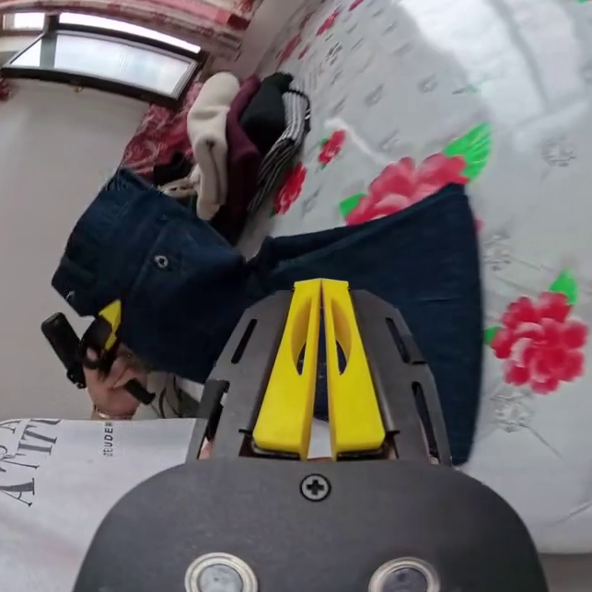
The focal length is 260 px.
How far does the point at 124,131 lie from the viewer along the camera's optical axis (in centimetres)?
135.7

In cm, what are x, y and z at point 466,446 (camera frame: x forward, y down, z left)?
(17.3, 13.3, -14.6)

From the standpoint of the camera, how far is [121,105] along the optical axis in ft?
4.20

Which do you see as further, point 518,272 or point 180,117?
point 180,117

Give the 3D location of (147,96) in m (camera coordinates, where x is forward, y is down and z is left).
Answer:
(1.100, -1.158, 0.891)

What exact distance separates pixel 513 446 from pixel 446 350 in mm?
107

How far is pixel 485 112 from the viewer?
0.19 m

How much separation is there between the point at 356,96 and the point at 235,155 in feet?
0.95

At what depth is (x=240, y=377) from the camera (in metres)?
0.08

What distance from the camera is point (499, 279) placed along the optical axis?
0.594 ft

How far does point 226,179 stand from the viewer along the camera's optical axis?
0.59 meters

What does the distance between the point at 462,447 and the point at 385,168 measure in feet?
1.13

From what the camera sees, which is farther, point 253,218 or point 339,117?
point 253,218

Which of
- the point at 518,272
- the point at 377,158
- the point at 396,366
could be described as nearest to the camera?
the point at 396,366

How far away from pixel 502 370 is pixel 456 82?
34.3 centimetres

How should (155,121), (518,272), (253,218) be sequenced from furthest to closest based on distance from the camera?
(155,121) > (253,218) > (518,272)

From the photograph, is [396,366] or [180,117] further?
[180,117]

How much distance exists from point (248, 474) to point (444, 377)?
21.8 cm

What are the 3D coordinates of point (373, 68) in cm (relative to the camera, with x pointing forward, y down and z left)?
(37.1, -44.3, -14.6)

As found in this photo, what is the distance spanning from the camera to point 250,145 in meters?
0.52

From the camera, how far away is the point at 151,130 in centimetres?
120.8

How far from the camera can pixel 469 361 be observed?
7.51 inches

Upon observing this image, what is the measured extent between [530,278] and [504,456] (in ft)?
0.48
